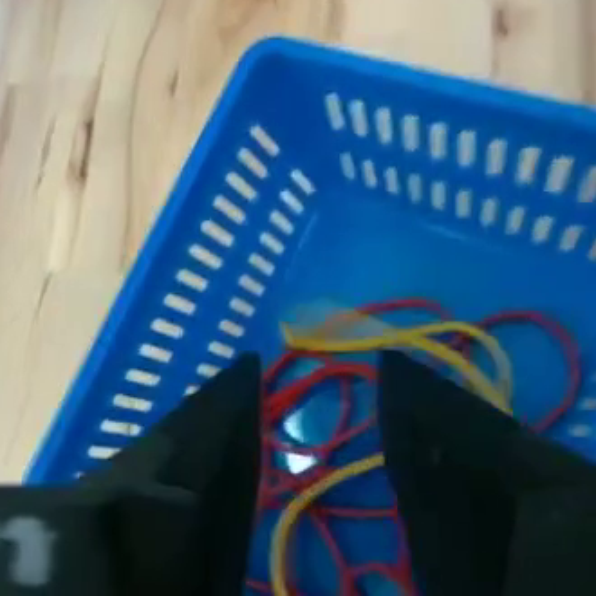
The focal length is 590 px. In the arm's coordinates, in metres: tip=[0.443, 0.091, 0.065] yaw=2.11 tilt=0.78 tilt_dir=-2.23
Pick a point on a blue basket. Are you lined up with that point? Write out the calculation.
Blue basket: at (389, 181)
Going straight down, the gripper lands at: (384, 420)
Offset right in the picture: about 0.008 m
Offset up in the picture: about 0.065 m
Picture right, in the arm's axes = (cos(yaw), sin(yaw)) = (cos(2.11), sin(2.11)) = (-0.513, 0.858)
Picture up, in the arm's axes = (-sin(yaw), cos(yaw)) = (-0.858, -0.513)
Move = offset right * picture right + offset up * picture up = 0.008 * (-0.513, 0.858) + 0.065 * (-0.858, -0.513) = (-0.060, -0.026) m
Goal = tip + move = (0.443, 0.091) + (-0.060, -0.026) = (0.383, 0.065) m
Distance to move = sqrt((-0.060)^2 + (-0.026)^2) = 0.065 m
Lined up (within 0.02 m)? 0.065 >= 0.02, so no
